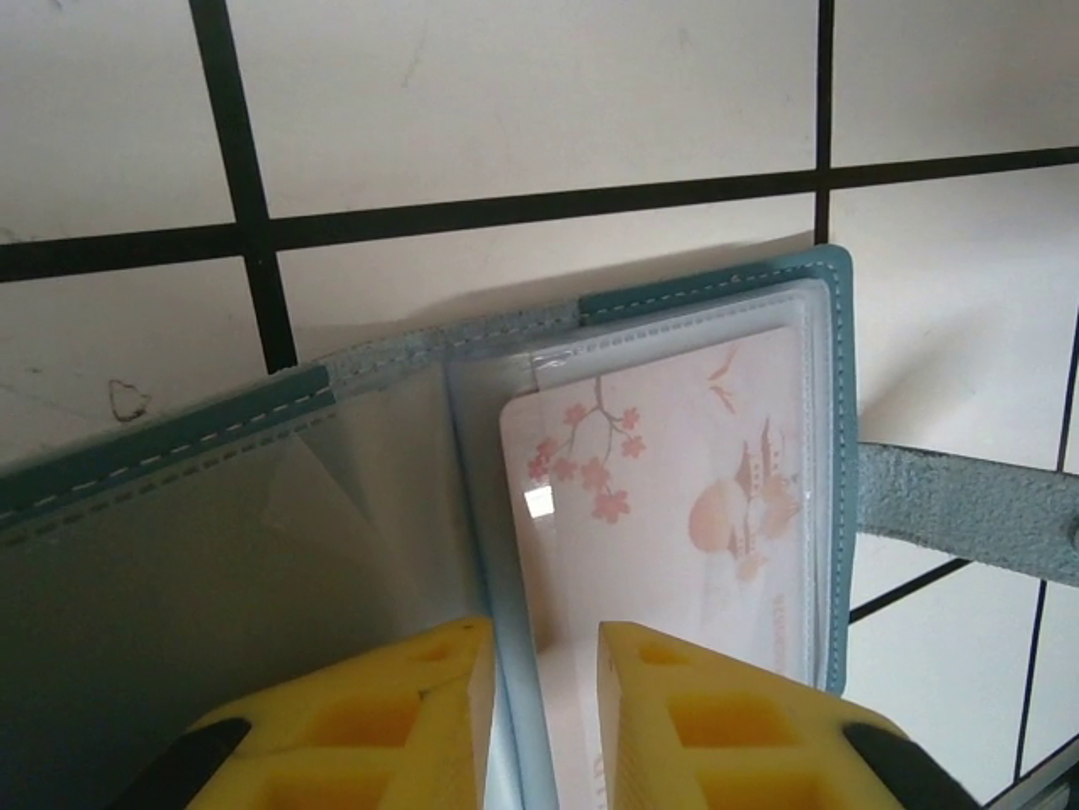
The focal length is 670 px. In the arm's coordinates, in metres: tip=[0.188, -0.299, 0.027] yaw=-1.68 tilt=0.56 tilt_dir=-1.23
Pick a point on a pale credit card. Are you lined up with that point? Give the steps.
Pale credit card: at (675, 490)
Where the gripper would land: (528, 633)
Gap right in the image ≈ 0.025 m
Gap up in the image ≈ 0.019 m
Image right, in the arm's axes = (cos(yaw), sin(yaw)) = (cos(-1.68), sin(-1.68)) = (-0.109, -0.994)
Image up, in the arm's axes = (-sin(yaw), cos(yaw)) = (0.994, -0.109)
Move = gap right × image right + gap up × image up = 0.025 × (-0.109, -0.994) + 0.019 × (0.994, -0.109) = (0.016, -0.027) m
New position = tip + move = (0.188, -0.299) + (0.016, -0.027) = (0.204, -0.326) m
Distance to move = √(0.016² + (-0.027)²) = 0.031 m
Lined up (within 0.02 m)? 0.031 ≥ 0.02, so no
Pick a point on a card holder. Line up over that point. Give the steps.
Card holder: at (835, 422)
Where the gripper would land: (528, 633)
Gap right in the image ≈ 0.066 m
Gap up in the image ≈ 0.023 m
Image right, in the arm's axes = (cos(yaw), sin(yaw)) = (cos(-1.68), sin(-1.68)) = (-0.109, -0.994)
Image up, in the arm's axes = (-sin(yaw), cos(yaw)) = (0.994, -0.109)
Move = gap right × image right + gap up × image up = 0.066 × (-0.109, -0.994) + 0.023 × (0.994, -0.109) = (0.016, -0.068) m
New position = tip + move = (0.188, -0.299) + (0.016, -0.068) = (0.204, -0.367) m
Distance to move = √(0.016² + (-0.068)²) = 0.070 m
Already lined up (within 0.02 m)? 0.070 ≥ 0.02, so no
